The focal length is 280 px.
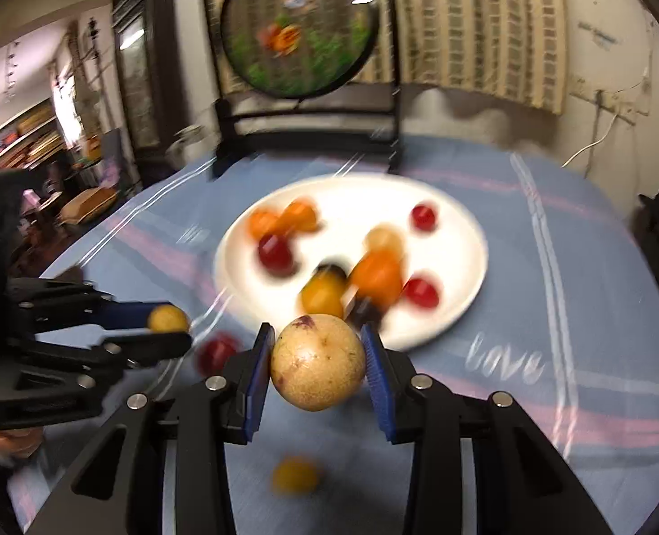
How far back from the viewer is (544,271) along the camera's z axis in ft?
0.736

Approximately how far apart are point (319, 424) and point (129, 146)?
2115 millimetres

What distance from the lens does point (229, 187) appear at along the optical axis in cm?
43.2

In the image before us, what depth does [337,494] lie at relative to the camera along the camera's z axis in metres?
0.124

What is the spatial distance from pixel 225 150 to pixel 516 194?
1.725 ft

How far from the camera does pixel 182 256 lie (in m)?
0.299

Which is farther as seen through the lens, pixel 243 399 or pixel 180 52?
pixel 180 52

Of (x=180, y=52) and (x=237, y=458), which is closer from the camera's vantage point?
(x=237, y=458)

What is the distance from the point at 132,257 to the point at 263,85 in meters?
0.360

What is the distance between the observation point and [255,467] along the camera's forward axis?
13.9 cm

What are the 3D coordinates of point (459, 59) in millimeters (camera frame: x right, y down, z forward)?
(423, -658, 623)

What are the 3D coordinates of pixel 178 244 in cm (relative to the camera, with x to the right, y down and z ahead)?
(-19.5, -2.9, 32.0)

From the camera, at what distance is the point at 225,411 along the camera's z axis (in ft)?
0.227

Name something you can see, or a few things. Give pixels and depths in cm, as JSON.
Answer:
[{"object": "small yellow fruit", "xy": [296, 475], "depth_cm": 12.2}, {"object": "red fruit", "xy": [216, 352], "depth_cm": 17.1}]

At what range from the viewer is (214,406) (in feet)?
0.225

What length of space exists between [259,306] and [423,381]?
0.576 ft

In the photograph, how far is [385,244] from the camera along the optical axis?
23.7 cm
